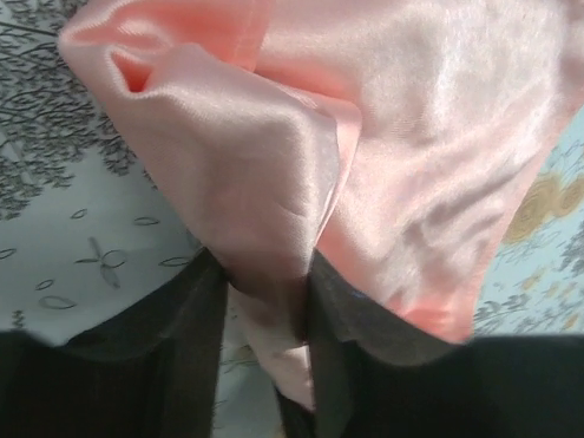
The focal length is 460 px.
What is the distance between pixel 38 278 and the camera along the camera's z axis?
0.414 ft

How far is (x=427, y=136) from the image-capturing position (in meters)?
0.179

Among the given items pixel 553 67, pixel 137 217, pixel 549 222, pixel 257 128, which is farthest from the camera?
pixel 549 222

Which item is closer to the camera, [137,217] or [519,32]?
[137,217]

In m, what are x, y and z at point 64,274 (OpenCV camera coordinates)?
(-0.066, 0.016, 0.130)

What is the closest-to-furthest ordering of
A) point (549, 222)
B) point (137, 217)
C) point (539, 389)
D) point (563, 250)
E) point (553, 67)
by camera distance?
point (539, 389), point (137, 217), point (553, 67), point (549, 222), point (563, 250)

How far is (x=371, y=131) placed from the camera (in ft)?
0.531

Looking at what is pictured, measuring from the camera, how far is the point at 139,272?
0.473 ft

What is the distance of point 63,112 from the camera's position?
0.351ft

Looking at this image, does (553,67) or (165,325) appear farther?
(553,67)

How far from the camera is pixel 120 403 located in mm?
50

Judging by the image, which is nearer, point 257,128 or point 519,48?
point 257,128

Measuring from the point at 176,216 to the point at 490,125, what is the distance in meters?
0.138

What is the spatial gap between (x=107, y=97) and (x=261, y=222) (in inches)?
1.89

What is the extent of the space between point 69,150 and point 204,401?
0.225ft

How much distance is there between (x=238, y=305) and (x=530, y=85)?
15.6 cm

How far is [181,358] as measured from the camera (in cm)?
7.1

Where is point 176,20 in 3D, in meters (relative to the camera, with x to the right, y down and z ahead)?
(-0.028, -0.047, 0.107)

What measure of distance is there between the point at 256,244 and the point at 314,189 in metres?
0.021

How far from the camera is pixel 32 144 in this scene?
0.351ft

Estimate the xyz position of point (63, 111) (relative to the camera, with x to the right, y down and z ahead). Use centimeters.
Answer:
(-5.5, -2.6, 10.7)

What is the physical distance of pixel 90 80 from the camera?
0.325 ft

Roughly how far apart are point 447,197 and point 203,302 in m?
0.144
